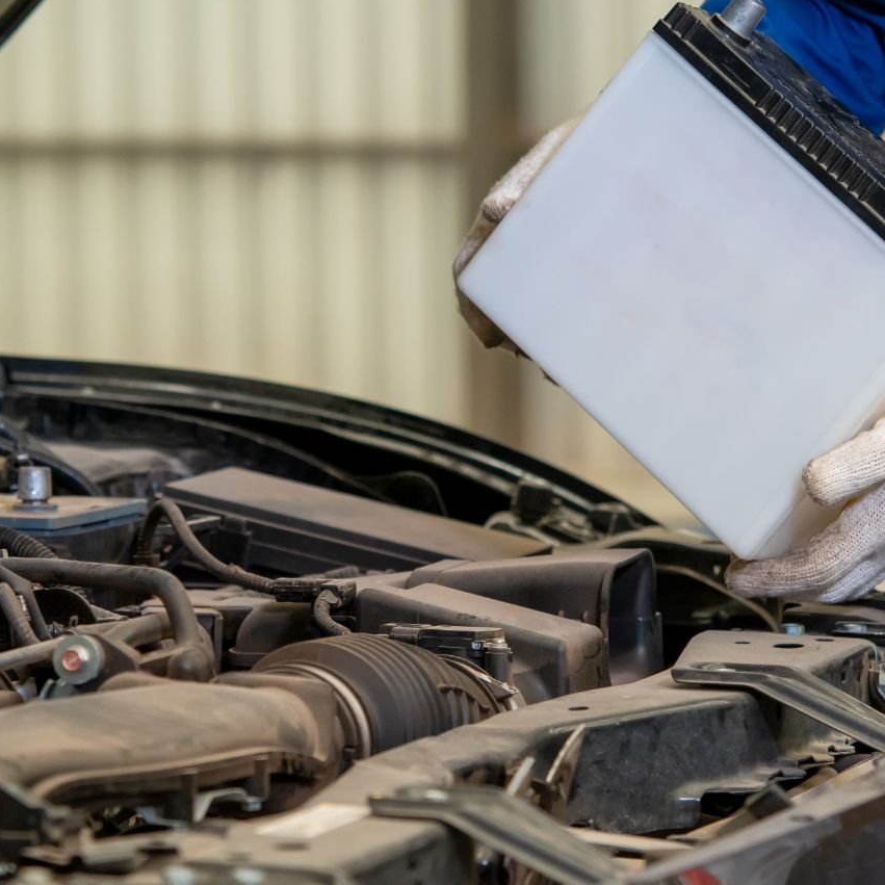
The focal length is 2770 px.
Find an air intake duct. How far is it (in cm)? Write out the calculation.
Location: (386, 687)
Edge pixels: (262, 659), (495, 711)
Span in pixels = √((495 - 262)² + (711 - 659)²) = 239 px
True span ≈ 12.6 cm
Depth = focal length × true span / span in pixels = 2770 × 12.6 / 239 = 146.0 cm
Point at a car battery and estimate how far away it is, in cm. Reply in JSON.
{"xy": [744, 274], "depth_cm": 161.0}
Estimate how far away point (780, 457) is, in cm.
160.9
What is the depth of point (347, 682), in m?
1.450
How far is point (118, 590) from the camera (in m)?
1.532
